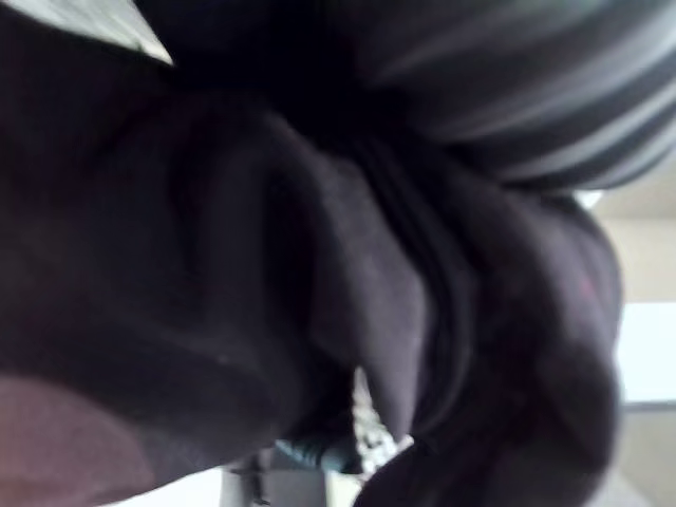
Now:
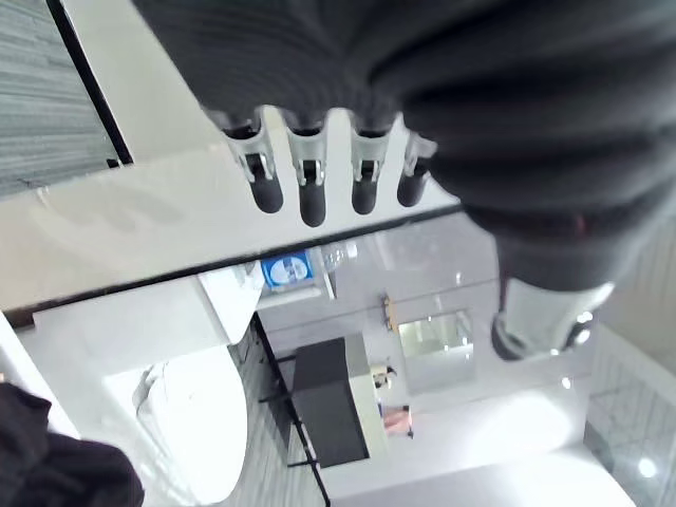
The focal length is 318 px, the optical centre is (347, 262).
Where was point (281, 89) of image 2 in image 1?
moved
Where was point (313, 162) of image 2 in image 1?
moved
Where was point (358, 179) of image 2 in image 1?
moved
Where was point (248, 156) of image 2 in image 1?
moved
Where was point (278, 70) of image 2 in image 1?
moved
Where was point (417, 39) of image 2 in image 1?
on the gripper
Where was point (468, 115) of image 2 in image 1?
on the gripper
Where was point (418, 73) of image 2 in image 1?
on the gripper
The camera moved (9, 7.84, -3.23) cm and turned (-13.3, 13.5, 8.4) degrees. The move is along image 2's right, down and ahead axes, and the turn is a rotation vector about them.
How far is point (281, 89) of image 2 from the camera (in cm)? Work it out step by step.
Same point in image 1: it moved, so can't triangulate
Estimated depth: about 8.2 cm
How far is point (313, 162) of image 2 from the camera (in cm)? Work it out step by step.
Same point in image 1: it moved, so can't triangulate
Estimated depth: about 15.2 cm
